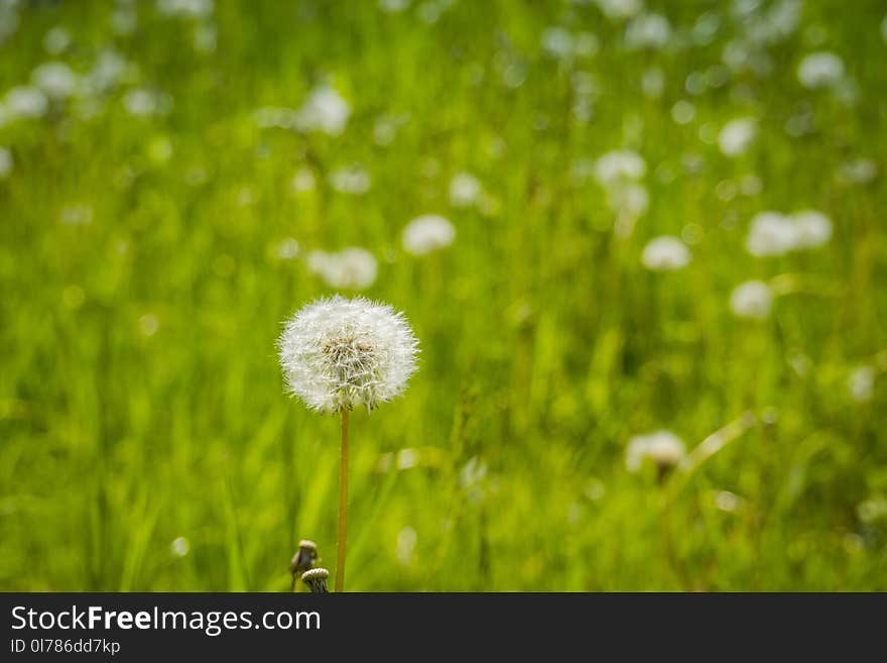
### What distance separates point [328, 379] from the camera?
about 41.1 cm

### Estimate the distance between the camera and point [400, 345].
about 43.3 cm

### Please tell me the depth of the dandelion stem at [342, 507] as seen from the camera.
about 38.5 cm

### Point [299, 377] closer than 80 cm to the lens? Answer yes or no.
yes

### From the viewpoint of this shot, is point [338, 364] under 90 cm away? Answer yes or no.
yes

### Could you work out the distance between point [299, 377] and the dandelion stem at [342, 507]?
about 5.4 cm

